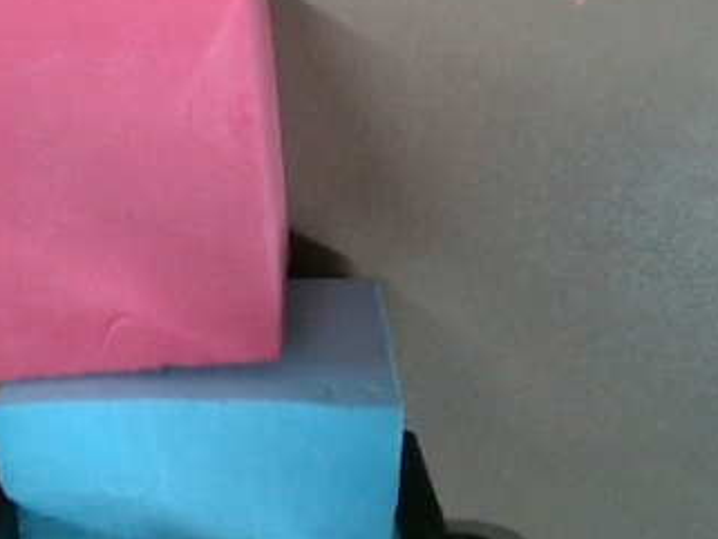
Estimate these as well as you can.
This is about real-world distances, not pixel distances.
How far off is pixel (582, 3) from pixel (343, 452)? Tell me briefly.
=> From pixel (343, 452) to pixel (582, 3) it is 4.1 inches.
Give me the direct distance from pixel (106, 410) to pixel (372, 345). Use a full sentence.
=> Taking depth into account, pixel (106, 410) and pixel (372, 345) are 1.8 inches apart.
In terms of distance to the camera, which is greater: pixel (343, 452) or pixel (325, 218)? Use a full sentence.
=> Of pixel (343, 452) and pixel (325, 218), the one with the larger depth is pixel (325, 218).
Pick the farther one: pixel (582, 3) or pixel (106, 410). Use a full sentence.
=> Of pixel (582, 3) and pixel (106, 410), the more remote from the camera is pixel (582, 3).
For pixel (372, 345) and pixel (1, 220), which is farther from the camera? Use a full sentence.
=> Looking at pixel (372, 345) and pixel (1, 220), the one further back is pixel (372, 345).
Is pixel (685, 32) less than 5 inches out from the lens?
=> No
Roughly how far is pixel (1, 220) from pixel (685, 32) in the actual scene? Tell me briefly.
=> Between pixel (1, 220) and pixel (685, 32), the distance is 5.4 inches.
